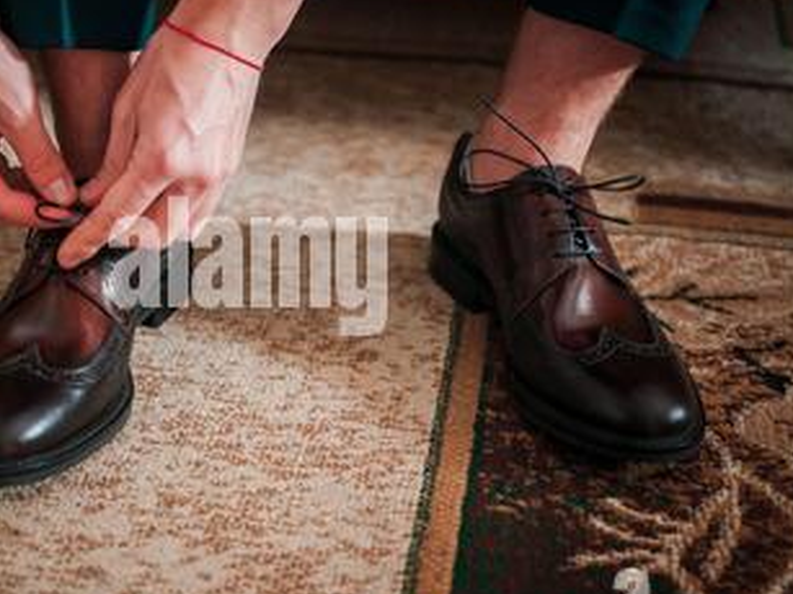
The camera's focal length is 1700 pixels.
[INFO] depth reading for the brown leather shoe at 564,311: 108.6 cm
